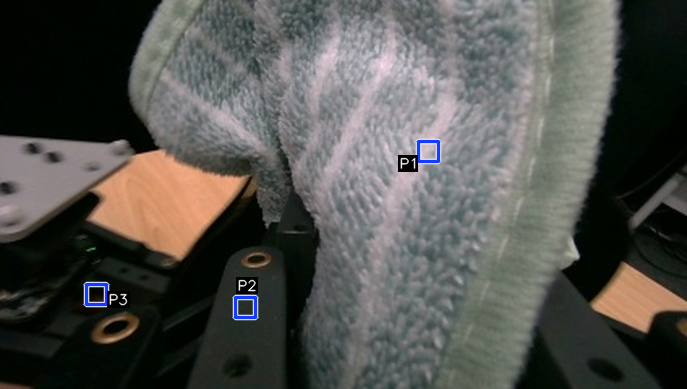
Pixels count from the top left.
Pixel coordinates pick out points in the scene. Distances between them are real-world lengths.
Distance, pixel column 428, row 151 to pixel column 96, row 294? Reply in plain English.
The distance is about 18.7 centimeters.
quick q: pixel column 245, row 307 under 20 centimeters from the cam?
Yes.
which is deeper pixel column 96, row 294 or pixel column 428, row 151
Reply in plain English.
Probably pixel column 96, row 294.
